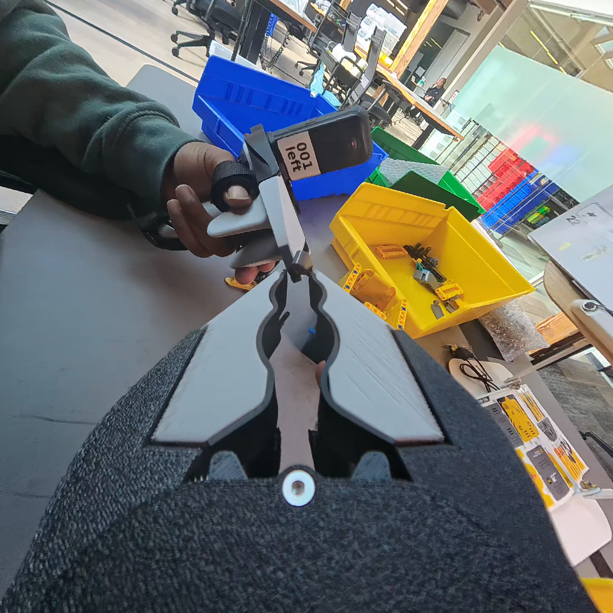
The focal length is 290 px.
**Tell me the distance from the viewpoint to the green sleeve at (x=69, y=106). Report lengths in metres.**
Estimated at 0.237m.

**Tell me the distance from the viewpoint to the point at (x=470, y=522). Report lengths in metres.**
Estimated at 0.049m.

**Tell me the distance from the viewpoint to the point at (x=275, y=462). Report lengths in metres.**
Estimated at 0.217m.

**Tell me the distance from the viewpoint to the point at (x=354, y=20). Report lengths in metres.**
Estimated at 3.513m.

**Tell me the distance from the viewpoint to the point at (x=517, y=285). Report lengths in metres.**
Estimated at 0.496m.

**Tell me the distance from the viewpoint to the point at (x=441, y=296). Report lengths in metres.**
Estimated at 0.500m.

